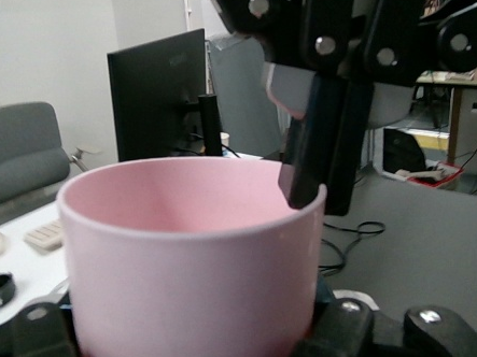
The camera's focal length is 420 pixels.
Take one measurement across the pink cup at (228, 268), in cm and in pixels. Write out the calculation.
True size ≈ 5.9 cm
Opposite edges: (68, 268), (317, 268)
Apparent size = 317 − 68 = 249 px
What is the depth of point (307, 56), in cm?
11.5
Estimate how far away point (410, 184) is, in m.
1.164
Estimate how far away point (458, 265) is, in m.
0.807
